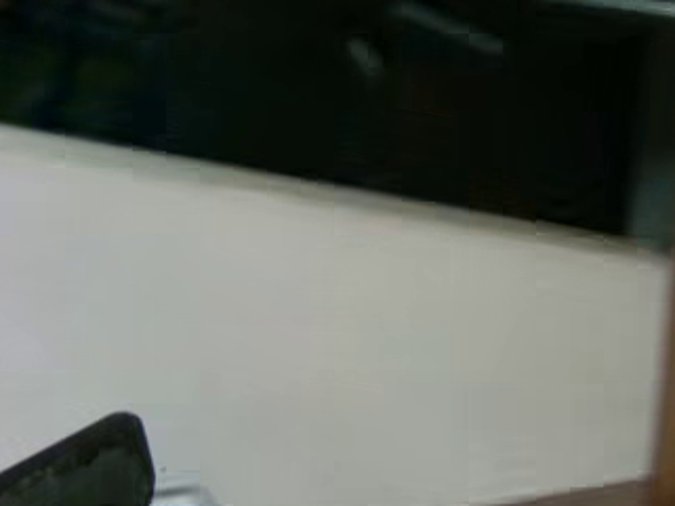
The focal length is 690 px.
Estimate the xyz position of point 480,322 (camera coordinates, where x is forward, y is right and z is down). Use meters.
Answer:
(0.850, 0.181, 0.088)

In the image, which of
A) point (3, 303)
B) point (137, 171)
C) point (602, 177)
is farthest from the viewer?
point (602, 177)

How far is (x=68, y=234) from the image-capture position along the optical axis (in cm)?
62.1

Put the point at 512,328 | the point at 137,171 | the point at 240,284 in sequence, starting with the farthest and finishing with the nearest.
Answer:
the point at 512,328 → the point at 240,284 → the point at 137,171

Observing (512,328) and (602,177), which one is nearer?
(512,328)

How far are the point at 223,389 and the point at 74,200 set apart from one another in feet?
0.73

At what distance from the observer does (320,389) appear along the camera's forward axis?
2.466 ft

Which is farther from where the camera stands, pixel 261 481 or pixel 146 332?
pixel 261 481

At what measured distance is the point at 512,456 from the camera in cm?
90.3

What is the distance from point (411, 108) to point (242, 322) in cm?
50.8

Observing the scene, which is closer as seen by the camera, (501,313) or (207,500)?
(207,500)

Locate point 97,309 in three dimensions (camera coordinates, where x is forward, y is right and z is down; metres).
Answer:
(0.638, -0.199, 0.047)

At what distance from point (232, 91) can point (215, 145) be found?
7.9 cm

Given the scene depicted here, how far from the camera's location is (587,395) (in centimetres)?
96.7

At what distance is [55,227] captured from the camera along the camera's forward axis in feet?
2.02

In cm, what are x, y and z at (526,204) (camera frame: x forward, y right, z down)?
(115.4, 33.0, -8.4)

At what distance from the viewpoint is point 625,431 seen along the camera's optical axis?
1.02 m

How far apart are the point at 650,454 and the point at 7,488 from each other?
116.2cm

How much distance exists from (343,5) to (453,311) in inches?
19.49

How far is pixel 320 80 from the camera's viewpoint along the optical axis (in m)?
0.99

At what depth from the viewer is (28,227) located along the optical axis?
607 mm

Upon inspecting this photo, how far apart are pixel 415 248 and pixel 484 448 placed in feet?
0.94

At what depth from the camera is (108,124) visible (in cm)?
85.2
